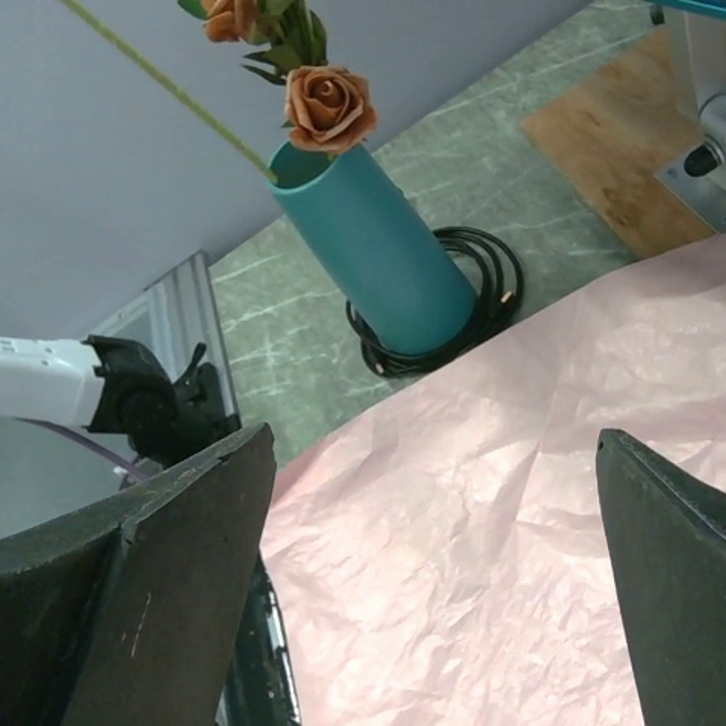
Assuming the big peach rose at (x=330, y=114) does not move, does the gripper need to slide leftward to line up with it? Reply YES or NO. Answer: YES.
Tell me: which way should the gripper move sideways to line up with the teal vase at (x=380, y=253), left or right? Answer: left
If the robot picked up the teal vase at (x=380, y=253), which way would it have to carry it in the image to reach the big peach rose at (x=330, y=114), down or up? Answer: up
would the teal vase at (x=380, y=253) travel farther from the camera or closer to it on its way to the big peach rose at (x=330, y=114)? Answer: closer
